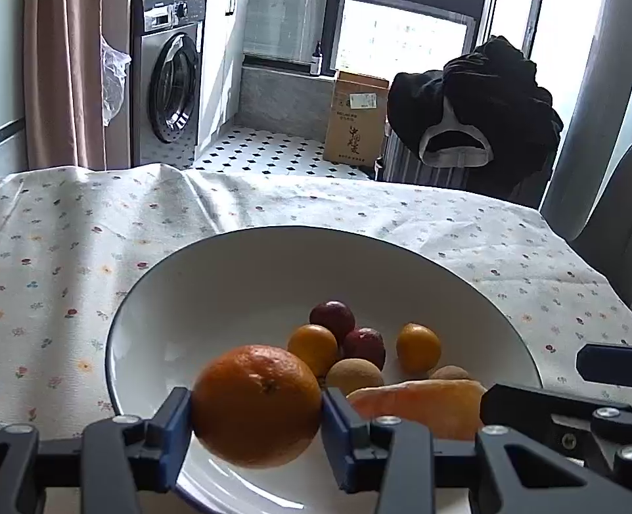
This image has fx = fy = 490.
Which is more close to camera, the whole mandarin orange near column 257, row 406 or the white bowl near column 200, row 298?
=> The whole mandarin orange
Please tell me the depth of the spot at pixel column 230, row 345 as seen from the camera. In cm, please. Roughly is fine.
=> 25 cm
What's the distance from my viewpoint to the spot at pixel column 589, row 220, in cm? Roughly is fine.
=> 113 cm
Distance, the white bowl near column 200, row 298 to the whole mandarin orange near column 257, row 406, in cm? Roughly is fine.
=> 13 cm
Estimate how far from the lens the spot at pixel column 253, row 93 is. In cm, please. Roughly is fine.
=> 270 cm
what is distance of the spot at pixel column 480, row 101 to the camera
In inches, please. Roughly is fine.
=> 42 in
